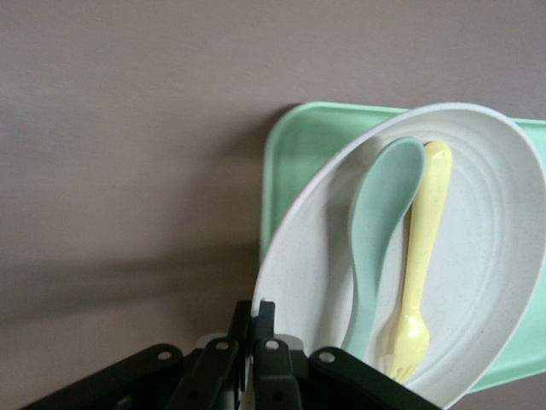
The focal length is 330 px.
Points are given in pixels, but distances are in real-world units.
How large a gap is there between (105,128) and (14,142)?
4.4 centimetres

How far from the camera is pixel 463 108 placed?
144 mm

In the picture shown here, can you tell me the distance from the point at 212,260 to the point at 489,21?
26.6cm

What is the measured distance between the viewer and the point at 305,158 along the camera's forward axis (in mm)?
217

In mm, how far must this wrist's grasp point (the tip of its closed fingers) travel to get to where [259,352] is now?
51

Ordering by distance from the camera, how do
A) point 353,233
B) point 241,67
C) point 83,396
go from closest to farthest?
point 83,396 < point 353,233 < point 241,67

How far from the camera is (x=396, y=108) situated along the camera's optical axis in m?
0.23

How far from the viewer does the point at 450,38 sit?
9.31 inches

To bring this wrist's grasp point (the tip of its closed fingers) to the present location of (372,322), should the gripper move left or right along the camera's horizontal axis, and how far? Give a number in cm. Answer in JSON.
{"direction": "right", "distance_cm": 6.3}

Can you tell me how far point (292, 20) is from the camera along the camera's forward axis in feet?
0.65

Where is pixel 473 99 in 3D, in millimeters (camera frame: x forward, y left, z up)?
(255, -154, 85)

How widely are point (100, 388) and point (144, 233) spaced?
4.45 inches

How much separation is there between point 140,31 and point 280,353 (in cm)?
17.3

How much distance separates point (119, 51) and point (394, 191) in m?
0.16

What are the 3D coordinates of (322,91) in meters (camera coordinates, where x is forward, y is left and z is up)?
(0.215, -0.031, 0.076)

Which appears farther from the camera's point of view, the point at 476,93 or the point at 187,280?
the point at 476,93

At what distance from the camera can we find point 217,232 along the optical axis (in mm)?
214

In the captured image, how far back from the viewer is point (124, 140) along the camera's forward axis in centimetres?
18.4

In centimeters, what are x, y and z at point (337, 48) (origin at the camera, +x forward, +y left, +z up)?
(21.1, -4.0, 10.3)

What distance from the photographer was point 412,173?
156 millimetres

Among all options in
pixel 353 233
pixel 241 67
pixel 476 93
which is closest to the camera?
pixel 353 233

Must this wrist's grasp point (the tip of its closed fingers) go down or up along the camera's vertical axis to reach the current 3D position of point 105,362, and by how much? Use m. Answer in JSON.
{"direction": "down", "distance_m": 0.036}

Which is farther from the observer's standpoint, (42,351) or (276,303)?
(42,351)

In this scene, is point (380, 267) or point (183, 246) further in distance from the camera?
point (183, 246)

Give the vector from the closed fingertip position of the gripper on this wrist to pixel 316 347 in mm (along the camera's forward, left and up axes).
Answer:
(21, -34, -16)

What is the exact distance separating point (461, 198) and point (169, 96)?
17.6 centimetres

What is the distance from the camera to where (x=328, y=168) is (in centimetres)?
14.3
